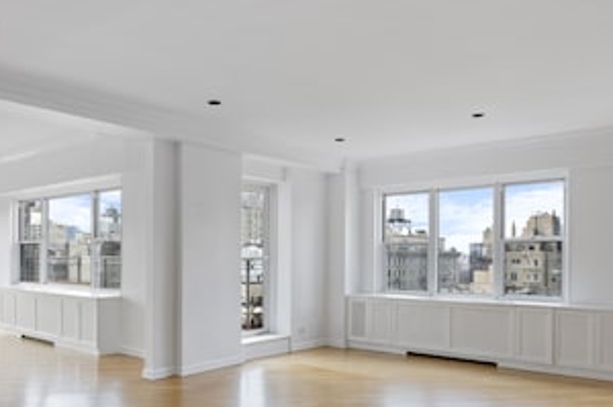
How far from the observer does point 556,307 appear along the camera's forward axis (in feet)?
19.7

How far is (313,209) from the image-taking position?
7876mm

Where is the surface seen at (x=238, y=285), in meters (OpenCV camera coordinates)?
(-0.79, 0.98, 6.50)

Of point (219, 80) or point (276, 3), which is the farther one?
point (219, 80)

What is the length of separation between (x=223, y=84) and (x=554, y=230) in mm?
4206

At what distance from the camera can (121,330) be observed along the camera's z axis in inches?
279

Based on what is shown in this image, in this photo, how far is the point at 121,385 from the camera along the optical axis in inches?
209

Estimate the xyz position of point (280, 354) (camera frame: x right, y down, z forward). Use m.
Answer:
(-0.32, 1.97, 7.08)

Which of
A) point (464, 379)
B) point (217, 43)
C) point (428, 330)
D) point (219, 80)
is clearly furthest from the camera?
point (428, 330)

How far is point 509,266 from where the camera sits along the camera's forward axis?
268 inches

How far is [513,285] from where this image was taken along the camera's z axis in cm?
675

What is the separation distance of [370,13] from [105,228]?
5663 millimetres

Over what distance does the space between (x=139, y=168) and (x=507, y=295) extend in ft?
15.7

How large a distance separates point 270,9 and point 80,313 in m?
5.47

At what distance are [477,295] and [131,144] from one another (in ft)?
15.5

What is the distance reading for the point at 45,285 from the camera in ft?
28.2

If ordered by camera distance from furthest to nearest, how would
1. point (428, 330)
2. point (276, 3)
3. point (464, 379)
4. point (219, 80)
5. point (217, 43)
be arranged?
point (428, 330) → point (464, 379) → point (219, 80) → point (217, 43) → point (276, 3)

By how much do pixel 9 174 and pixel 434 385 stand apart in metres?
7.20

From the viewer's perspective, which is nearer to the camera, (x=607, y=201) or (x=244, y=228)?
(x=607, y=201)

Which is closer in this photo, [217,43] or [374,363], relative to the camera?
[217,43]

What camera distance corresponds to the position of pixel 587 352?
18.8ft

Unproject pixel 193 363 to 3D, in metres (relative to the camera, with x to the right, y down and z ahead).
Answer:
(-1.20, 1.71, 5.83)

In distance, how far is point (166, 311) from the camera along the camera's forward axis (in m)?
5.74
